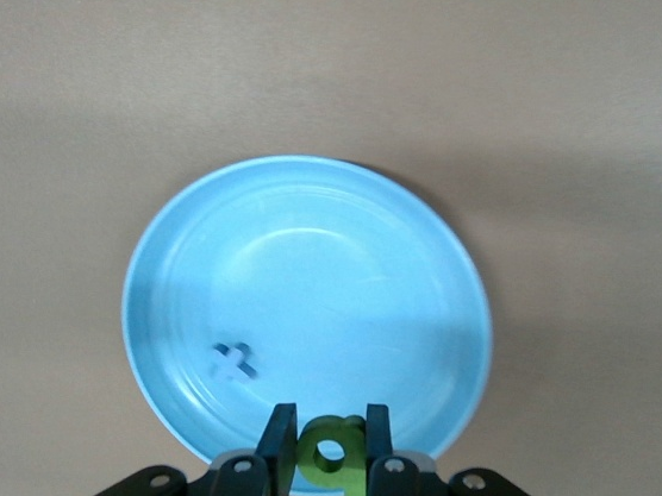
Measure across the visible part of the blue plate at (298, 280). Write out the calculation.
True size ≈ 19.3 cm
Edges: (123, 311), (486, 303)
Size in pixels = √((486 - 123)² + (311 - 303)²) = 363 px
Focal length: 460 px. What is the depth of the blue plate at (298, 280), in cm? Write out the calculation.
Distance from the camera = focal length × true size / size in pixels = 460 × 19.3 / 363 = 24.5 cm
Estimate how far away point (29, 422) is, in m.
0.310
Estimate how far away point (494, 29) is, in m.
0.219
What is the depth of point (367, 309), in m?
0.261
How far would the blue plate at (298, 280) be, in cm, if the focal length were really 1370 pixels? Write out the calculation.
Distance from the camera = focal length × true size / size in pixels = 1370 × 19.3 / 363 = 72.8 cm
